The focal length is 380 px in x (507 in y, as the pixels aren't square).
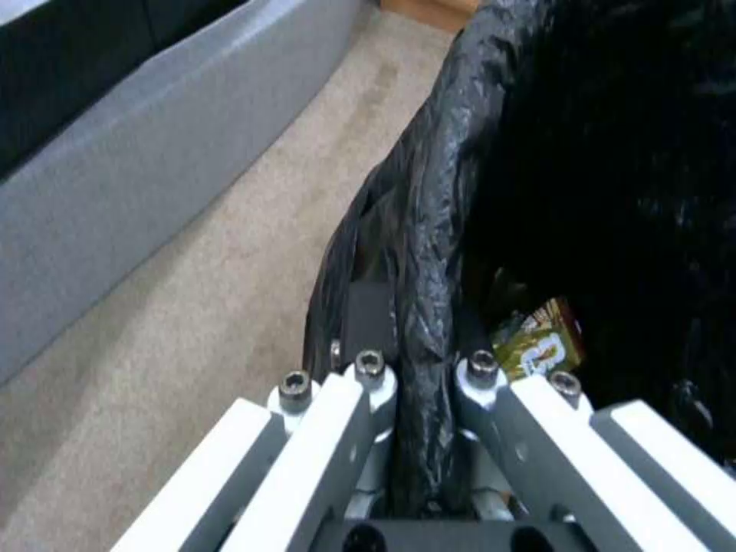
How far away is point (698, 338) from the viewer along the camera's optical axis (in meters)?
0.20

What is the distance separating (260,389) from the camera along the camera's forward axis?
46.2 cm

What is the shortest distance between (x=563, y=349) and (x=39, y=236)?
0.50 m

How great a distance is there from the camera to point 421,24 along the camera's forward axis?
988 mm

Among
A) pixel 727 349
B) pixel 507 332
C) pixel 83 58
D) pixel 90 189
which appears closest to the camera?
pixel 727 349

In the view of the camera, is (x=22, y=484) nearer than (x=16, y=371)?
Yes

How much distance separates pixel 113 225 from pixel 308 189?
0.29 m

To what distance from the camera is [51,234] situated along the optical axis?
0.39 meters

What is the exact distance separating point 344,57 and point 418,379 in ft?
2.82

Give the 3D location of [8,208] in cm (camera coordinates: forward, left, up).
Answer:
(35.0, 33.9, 4.7)

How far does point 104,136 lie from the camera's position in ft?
1.32

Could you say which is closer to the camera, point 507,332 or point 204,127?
point 507,332

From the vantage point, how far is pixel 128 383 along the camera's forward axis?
445 mm

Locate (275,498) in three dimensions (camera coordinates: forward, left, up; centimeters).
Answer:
(6.3, 1.6, -2.8)

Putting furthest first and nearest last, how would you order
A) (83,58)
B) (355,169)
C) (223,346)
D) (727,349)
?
(355,169), (223,346), (83,58), (727,349)

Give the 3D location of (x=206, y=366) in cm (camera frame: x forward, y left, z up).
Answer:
(46.8, 20.2, -8.6)

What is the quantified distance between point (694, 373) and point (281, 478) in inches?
8.91

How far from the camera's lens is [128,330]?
1.561ft

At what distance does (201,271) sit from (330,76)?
1.478 feet

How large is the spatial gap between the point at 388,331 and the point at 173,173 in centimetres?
49.6

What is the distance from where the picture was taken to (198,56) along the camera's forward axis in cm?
48.0

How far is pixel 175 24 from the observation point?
0.46 meters

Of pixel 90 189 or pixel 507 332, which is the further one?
pixel 90 189
